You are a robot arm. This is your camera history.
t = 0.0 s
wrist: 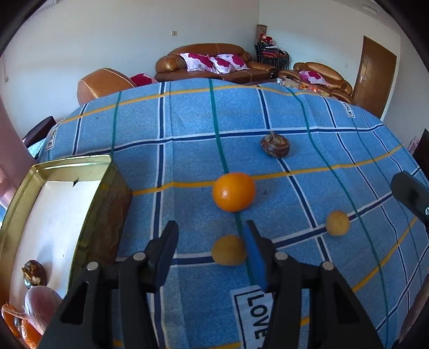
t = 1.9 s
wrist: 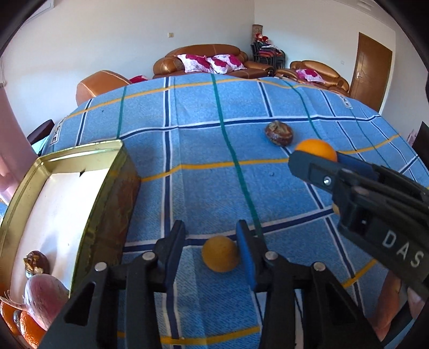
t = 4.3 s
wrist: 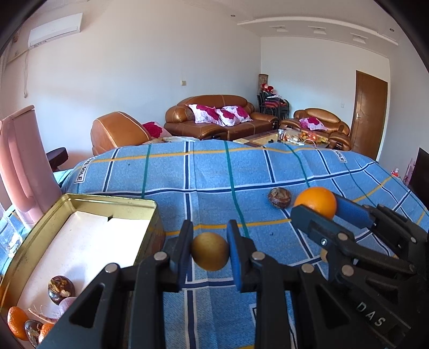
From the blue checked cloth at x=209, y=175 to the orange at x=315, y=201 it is 0.205 m.
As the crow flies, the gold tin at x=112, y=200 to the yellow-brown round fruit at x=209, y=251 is 0.174 m.
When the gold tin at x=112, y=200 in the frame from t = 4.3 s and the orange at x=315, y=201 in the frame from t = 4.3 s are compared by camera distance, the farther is the gold tin.
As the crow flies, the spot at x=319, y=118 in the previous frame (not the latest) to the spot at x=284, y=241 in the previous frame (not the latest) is 0.242 m.
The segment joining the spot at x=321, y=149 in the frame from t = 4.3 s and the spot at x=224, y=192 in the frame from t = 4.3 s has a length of 0.276 m.
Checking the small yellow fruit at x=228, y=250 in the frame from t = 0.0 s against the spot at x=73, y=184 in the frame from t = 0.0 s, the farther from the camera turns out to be the spot at x=73, y=184 in the frame from t = 0.0 s.
